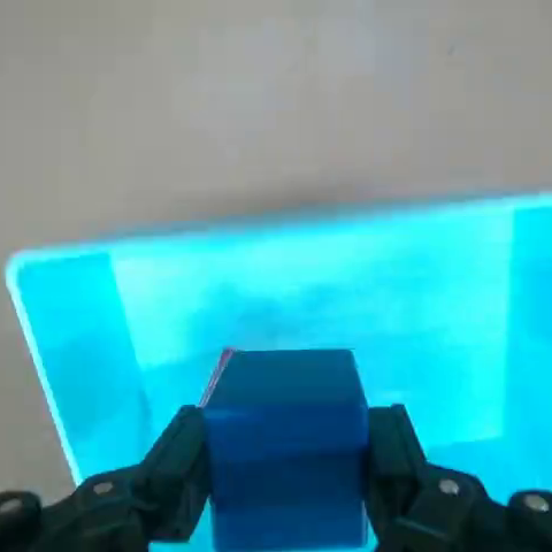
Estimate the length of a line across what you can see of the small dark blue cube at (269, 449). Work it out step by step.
Physical size ≈ 4.2 cm
Endpoints: (210, 452), (366, 446)
Size in the image = sqrt((366 - 210)^2 + (452 - 446)^2) = 156 px
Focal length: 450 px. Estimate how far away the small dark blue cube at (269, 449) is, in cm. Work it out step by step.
Depth = focal length * physical size / size in the image = 450 * 4.2 / 156 = 12.1 cm
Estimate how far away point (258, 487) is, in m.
0.122
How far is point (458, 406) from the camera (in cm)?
38.2
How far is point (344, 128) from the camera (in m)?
0.305
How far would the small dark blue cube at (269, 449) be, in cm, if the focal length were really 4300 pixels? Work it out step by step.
Depth = focal length * physical size / size in the image = 4300 * 4.2 / 156 = 115.8 cm
